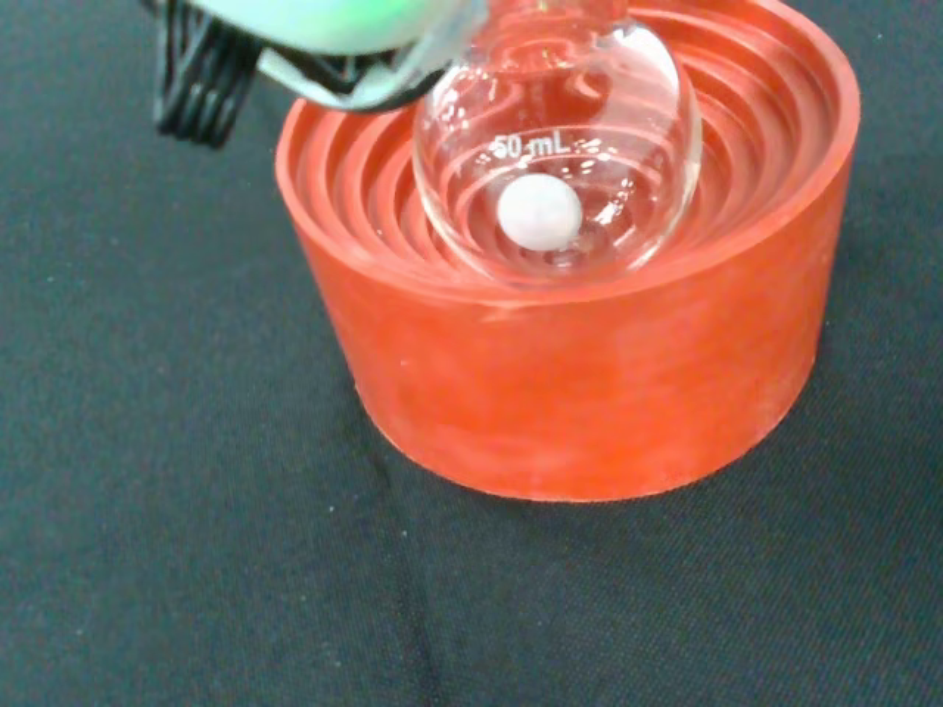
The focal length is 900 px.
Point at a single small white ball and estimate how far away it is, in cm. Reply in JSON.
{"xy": [541, 214], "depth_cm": 14.1}
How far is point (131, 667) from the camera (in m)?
0.146
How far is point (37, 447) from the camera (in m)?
0.182
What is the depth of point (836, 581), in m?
0.139
